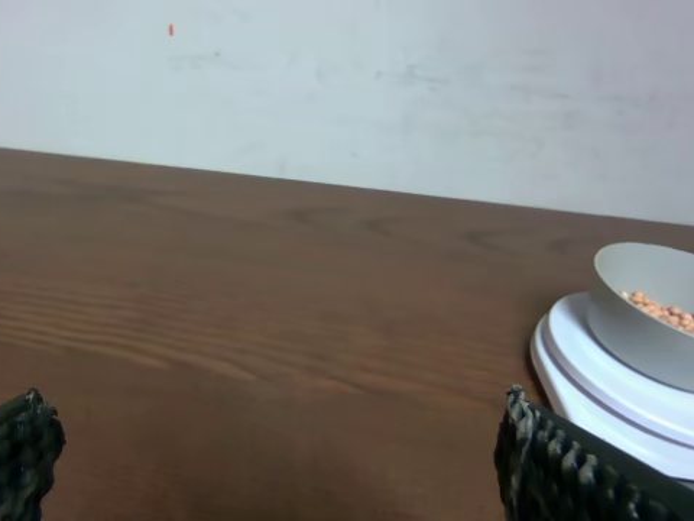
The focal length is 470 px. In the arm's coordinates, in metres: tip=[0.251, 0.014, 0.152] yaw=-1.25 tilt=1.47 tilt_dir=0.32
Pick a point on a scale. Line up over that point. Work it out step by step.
Scale: at (673, 426)
Where the gripper would land: below the image
Offset right in the image ≈ 0.239 m
Offset up in the image ≈ 0.120 m
Image right, in the arm's axes = (cos(yaw), sin(yaw)) = (cos(-1.25), sin(-1.25)) = (0.315, -0.949)
Image up, in the arm's axes = (-sin(yaw), cos(yaw)) = (0.949, 0.315)
Move = offset right × image right + offset up × image up = 0.239 × (0.315, -0.949) + 0.120 × (0.949, 0.315) = (0.189, -0.189) m
Target = tip + move = (0.251, 0.014) + (0.189, -0.189) = (0.440, -0.175) m
Length of the move = √(0.189² + (-0.189)²) = 0.267 m
Lined up already (within 0.02 m)? 0.267 ≥ 0.02, so no
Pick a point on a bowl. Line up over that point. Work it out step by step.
Bowl: at (686, 281)
Where the gripper would land: below the image
Offset right in the image ≈ 0.305 m
Offset up in the image ≈ 0.223 m
Image right, in the arm's axes = (cos(yaw), sin(yaw)) = (cos(-1.25), sin(-1.25)) = (0.315, -0.949)
Image up, in the arm's axes = (-sin(yaw), cos(yaw)) = (0.949, 0.315)
Move = offset right × image right + offset up × image up = 0.305 × (0.315, -0.949) + 0.223 × (0.949, 0.315) = (0.308, -0.219) m
Target = tip + move = (0.251, 0.014) + (0.308, -0.219) = (0.559, -0.205) m
Length of the move = √(0.308² + (-0.219)²) = 0.378 m
Lined up already (within 0.02 m)? 0.378 ≥ 0.02, so no
